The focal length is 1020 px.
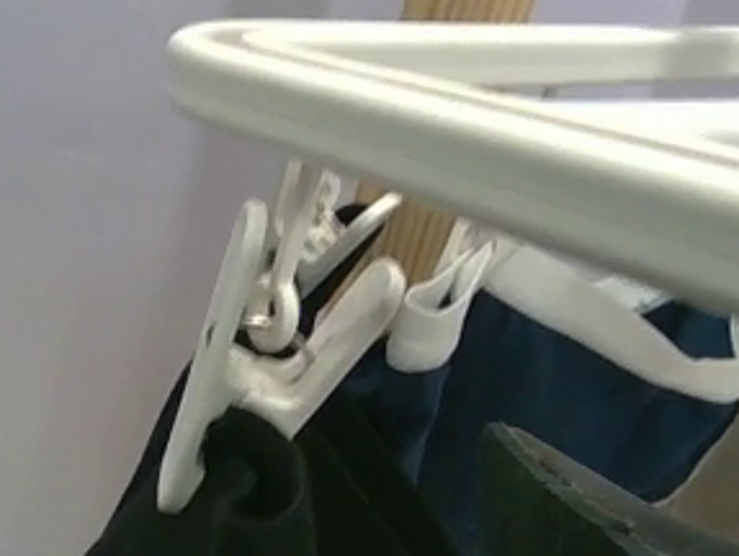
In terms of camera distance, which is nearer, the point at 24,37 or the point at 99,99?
the point at 24,37

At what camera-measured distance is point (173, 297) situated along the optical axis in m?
0.516

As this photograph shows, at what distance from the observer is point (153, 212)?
1.582ft

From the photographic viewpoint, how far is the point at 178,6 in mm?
439

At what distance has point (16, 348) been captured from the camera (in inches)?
18.67

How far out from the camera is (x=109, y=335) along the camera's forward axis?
19.86 inches

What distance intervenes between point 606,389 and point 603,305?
3.3 cm

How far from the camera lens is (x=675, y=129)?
0.145 m

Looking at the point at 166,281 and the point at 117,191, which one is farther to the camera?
the point at 166,281

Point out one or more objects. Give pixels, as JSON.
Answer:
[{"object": "hanger", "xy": [634, 137]}]

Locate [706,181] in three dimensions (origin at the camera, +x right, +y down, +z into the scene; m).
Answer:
(0.030, -0.009, 0.098)

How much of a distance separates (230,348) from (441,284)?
0.112 m

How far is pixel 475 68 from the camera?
0.780ft

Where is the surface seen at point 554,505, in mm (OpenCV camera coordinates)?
(21, 26, 118)

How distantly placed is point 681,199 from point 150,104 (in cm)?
38.4

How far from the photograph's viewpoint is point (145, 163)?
0.467 meters

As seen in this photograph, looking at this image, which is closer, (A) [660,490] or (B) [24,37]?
(A) [660,490]

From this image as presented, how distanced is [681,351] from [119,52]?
0.257 metres
